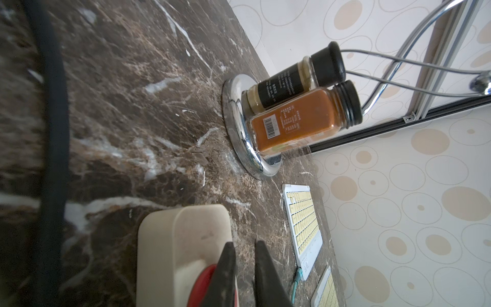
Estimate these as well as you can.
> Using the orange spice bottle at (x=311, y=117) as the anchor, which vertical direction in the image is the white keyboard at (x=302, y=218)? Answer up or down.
down
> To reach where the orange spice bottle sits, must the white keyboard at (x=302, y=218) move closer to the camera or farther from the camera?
closer
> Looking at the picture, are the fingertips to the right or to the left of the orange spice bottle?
left
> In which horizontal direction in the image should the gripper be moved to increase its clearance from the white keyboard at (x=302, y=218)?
left
